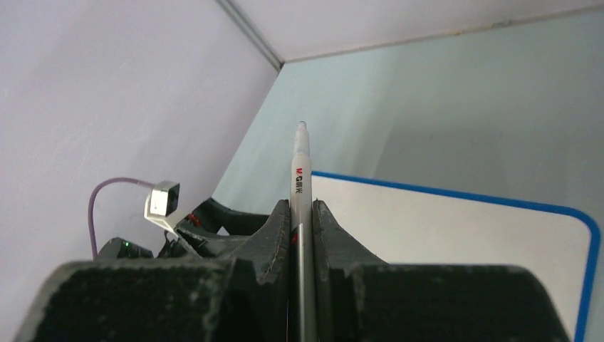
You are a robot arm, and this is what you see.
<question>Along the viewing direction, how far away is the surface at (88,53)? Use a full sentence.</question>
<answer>The surface at (88,53) has a depth from the camera of 640 mm.</answer>
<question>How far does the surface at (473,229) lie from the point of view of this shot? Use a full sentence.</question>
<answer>In camera coordinates, the surface at (473,229) has a depth of 280 mm.</answer>
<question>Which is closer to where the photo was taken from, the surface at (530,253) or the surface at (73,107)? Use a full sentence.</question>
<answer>Out of the surface at (530,253) and the surface at (73,107), closest to the camera is the surface at (530,253).</answer>
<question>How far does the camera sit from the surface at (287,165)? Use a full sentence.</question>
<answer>From where the picture was taken, the surface at (287,165) is about 711 mm away.</answer>
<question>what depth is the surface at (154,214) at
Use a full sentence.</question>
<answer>The surface at (154,214) sits 408 mm from the camera.</answer>
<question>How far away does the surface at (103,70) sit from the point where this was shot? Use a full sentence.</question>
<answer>The picture puts the surface at (103,70) at a depth of 663 mm.</answer>
